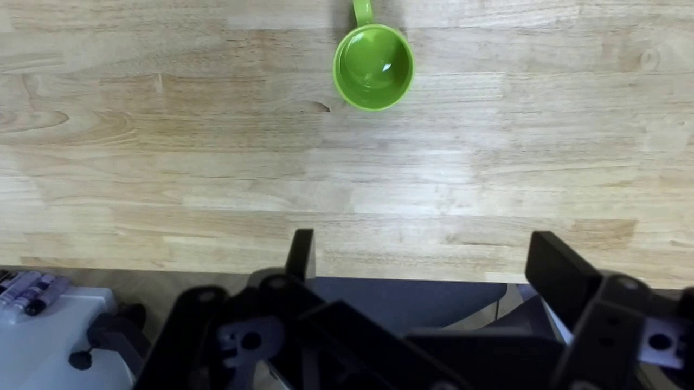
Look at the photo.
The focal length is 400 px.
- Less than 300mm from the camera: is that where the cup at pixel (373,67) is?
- No
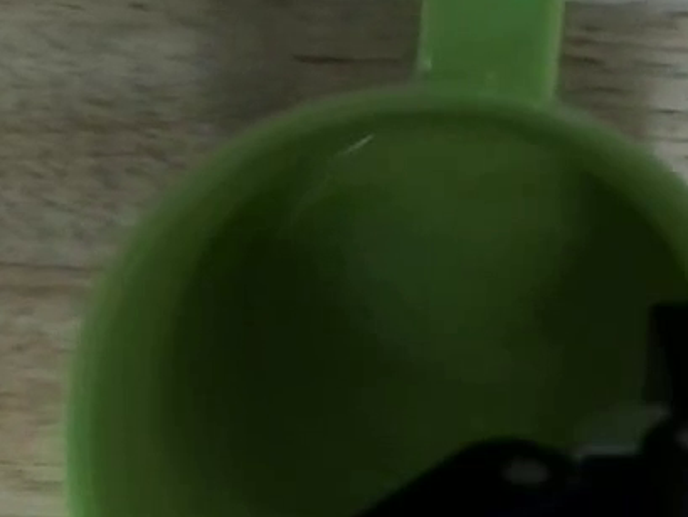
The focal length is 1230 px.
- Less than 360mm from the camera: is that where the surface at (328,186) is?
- Yes
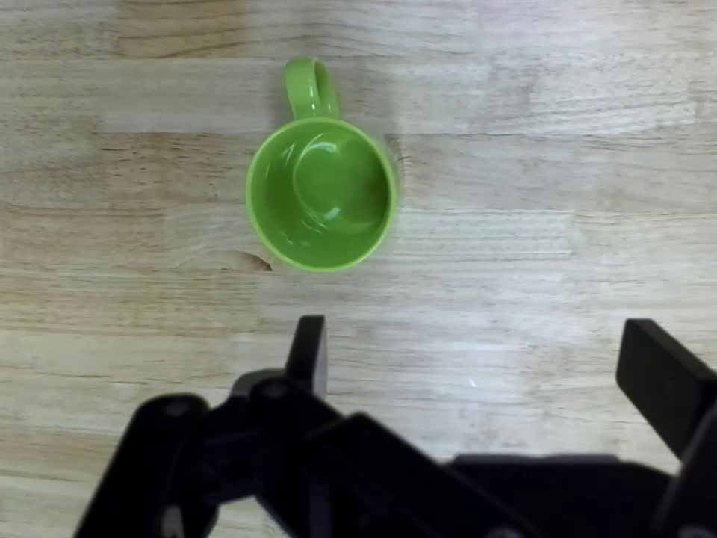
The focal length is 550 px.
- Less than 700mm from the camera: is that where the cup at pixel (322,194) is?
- Yes
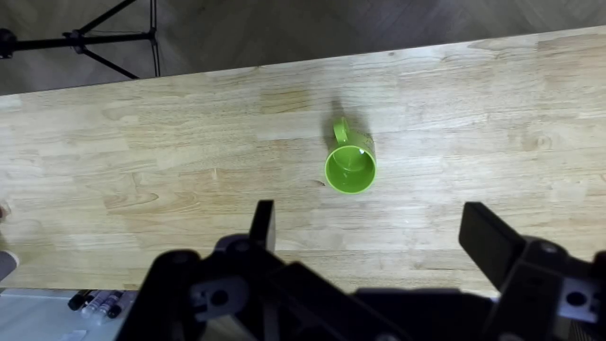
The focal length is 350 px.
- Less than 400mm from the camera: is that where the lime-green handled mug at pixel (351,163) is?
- No
